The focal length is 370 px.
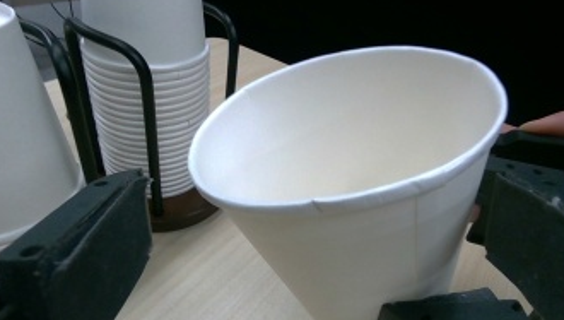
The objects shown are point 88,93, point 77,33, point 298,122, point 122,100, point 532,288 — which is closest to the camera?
point 532,288

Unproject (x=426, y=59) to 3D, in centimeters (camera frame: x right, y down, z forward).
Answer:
(4.3, -3.0, 11.0)

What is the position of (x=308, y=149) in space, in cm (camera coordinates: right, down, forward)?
(1.0, -0.4, 13.5)

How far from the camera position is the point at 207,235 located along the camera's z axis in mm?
258

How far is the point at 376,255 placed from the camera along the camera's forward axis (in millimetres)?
88

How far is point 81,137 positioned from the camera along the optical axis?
177mm

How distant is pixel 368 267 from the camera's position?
9.1cm

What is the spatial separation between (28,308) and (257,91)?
0.089 metres

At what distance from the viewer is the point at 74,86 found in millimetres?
163

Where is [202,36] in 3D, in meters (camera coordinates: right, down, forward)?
(-0.048, -0.075, 0.226)

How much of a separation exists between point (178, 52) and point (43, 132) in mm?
81

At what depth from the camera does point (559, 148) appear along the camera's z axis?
0.148 meters

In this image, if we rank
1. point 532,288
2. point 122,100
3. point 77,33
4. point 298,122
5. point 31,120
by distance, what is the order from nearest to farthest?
point 532,288 → point 298,122 → point 31,120 → point 77,33 → point 122,100

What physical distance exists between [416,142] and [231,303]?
154mm

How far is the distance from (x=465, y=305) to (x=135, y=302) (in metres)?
0.179

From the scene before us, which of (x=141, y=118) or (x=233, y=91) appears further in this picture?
(x=233, y=91)

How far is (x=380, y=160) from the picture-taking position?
0.431 feet

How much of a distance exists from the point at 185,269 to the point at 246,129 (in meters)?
0.144

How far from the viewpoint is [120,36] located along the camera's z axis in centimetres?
19.3

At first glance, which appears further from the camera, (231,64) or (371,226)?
(231,64)

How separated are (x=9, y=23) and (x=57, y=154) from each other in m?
0.062

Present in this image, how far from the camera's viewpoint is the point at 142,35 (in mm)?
195
